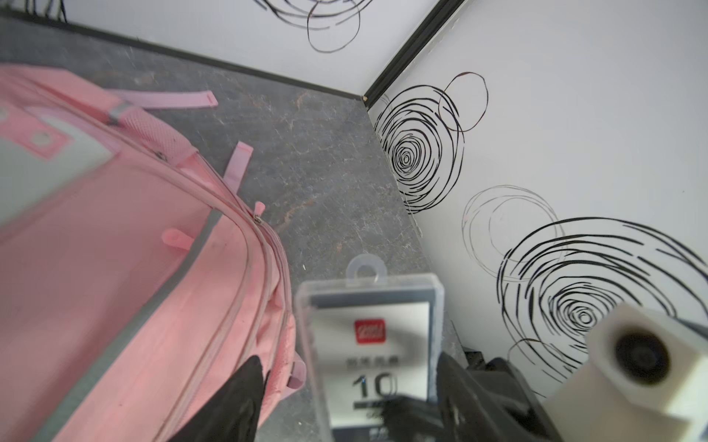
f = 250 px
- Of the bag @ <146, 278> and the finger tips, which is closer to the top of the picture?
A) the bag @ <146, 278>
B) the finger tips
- A)
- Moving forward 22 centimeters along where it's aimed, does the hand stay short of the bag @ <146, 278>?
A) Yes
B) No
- B)
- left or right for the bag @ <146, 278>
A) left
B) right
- A)
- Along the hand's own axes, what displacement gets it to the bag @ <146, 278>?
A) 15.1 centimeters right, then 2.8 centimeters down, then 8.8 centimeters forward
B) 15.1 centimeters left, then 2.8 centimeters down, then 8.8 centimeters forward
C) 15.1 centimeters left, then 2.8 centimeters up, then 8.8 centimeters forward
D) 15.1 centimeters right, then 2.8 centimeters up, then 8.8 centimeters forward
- B)
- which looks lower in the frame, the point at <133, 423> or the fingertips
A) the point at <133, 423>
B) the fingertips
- A)
